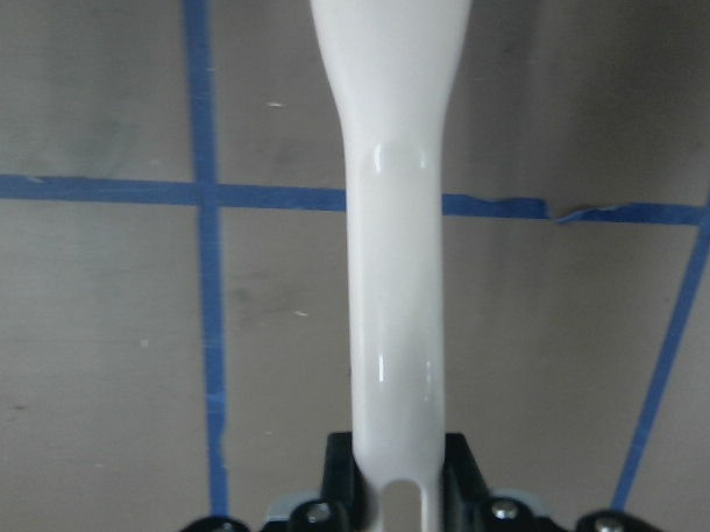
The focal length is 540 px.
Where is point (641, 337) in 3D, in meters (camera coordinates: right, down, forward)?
(0.150, 0.037, 0.282)

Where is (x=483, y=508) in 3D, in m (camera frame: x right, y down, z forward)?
(0.027, 0.051, 0.114)

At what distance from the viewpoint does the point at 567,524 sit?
0.329m

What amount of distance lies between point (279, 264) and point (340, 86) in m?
0.134

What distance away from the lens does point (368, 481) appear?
129mm

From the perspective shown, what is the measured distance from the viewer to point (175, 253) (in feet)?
0.783

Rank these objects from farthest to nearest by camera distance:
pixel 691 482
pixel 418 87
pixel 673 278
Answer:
pixel 691 482, pixel 673 278, pixel 418 87

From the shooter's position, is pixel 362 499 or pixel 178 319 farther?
pixel 178 319

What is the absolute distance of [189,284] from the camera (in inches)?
9.63

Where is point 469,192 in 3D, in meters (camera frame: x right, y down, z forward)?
(0.051, -0.033, 0.243)

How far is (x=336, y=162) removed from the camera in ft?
0.759

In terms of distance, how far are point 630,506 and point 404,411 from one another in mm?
282

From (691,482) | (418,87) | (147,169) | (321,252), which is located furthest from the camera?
(691,482)

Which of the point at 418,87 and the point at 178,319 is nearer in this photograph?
the point at 418,87

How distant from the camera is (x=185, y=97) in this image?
0.215 metres

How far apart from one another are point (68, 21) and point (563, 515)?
35.9cm

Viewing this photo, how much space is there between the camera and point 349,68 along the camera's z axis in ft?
0.389

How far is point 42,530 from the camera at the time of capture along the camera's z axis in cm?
28.8

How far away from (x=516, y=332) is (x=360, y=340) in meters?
0.168

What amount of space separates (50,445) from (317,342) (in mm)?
144

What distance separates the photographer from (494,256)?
256mm

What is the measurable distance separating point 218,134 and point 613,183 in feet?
0.583

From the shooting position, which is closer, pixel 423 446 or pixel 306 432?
pixel 423 446
